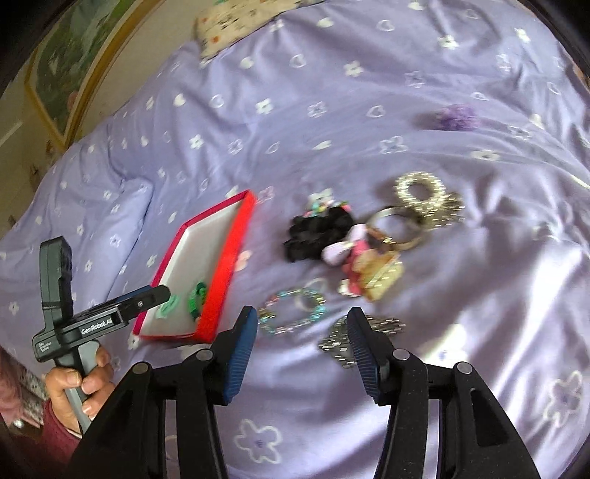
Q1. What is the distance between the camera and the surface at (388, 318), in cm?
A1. 16.4

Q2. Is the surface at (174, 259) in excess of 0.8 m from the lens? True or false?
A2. False

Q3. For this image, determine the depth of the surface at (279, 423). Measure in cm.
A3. 12.7

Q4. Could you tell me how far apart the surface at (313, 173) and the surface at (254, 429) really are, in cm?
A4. 35.4

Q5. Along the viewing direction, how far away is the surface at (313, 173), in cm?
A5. 35.8

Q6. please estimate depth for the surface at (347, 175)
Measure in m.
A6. 0.309

